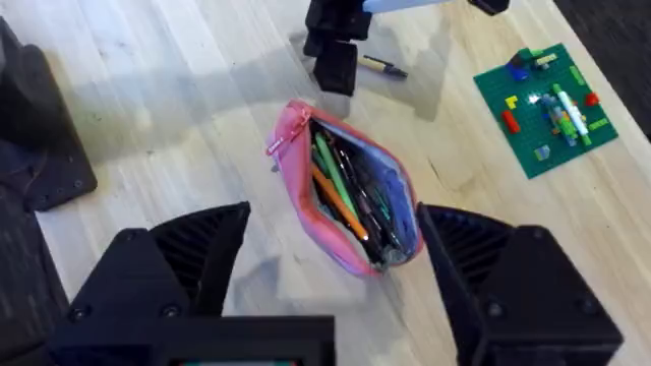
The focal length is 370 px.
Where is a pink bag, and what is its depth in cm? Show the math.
Position in the image: (290, 138)
Edges: (277, 122), (412, 257)
Span in the image = sqrt((412 - 277)**2 + (257 - 122)**2) = 191 px
Physical span ~ 21.7 cm
Depth = focal length * physical span / span in the image = 370 * 21.7 / 191 = 42.0 cm
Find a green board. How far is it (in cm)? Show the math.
Position in the image: (498, 84)
Edges: (524, 65), (573, 158)
Span in the image = sqrt((573 - 524)**2 + (158 - 65)**2) = 105 px
Physical span ~ 14.6 cm
Depth = focal length * physical span / span in the image = 370 * 14.6 / 105 = 51.4 cm
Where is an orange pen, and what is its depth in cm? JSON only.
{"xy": [327, 184], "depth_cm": 42.3}
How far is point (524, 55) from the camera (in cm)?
50.8
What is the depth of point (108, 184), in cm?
43.6
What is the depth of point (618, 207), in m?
0.507
